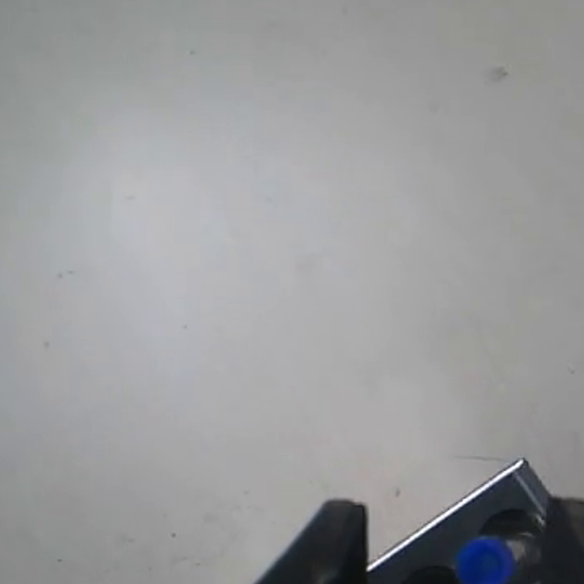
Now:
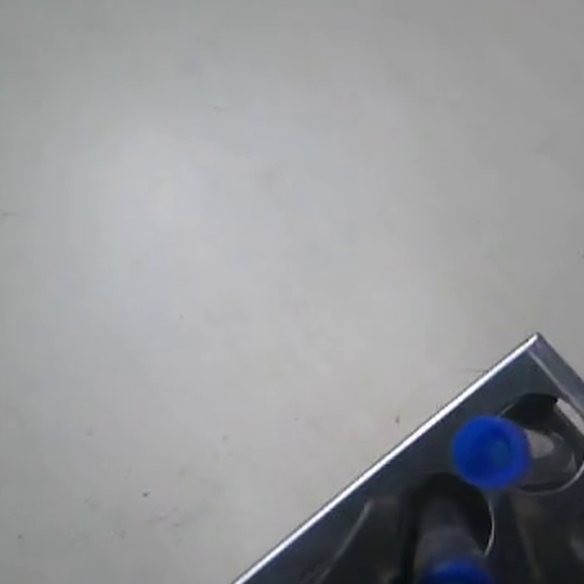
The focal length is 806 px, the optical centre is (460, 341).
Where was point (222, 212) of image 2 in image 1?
[262, 294]
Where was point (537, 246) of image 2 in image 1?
[528, 356]
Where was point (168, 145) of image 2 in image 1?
[221, 229]
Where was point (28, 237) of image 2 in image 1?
[91, 296]
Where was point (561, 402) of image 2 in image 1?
[539, 517]
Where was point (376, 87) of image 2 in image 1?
[406, 201]
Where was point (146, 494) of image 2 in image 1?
[173, 535]
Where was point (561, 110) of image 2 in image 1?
[561, 241]
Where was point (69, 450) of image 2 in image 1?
[109, 489]
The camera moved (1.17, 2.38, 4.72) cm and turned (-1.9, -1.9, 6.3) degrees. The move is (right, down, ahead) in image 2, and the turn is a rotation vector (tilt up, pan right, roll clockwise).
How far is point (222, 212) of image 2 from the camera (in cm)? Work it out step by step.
Match in image 1: (262, 294)
Lens distortion: small
Without the rotation = (262, 294) rotated by (1.9, 1.9, -6.3) degrees = (284, 288)
Shift in y = 288 - 212 = 76 px
Pixels from centre = 288 - 341 = -53 px
Depth = (focal length × move down - pixels from centre × move ahead) / shift = (806 × 2.38 - (-53) × 4.72) / 76 = (1918.28 - (-250.16)) / 76 = 2168.44 / 76 = 28.5 cm
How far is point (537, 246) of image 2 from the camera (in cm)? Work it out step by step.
Match in image 1: (528, 356)
Lens distortion: small
Without the rotation = (528, 356) rotated by (1.9, 1.9, -6.3) degrees = (555, 320)
Shift in y = 320 - 246 = 74 px
Pixels from centre = 320 - 341 = -21 px
Depth = (focal length × move down - pixels from centre × move ahead) / shift = (806 × 2.38 - (-21) × 4.72) / 74 = (1918.28 - (-99.12)) / 74 = 2017.4 / 74 = 27.3 cm
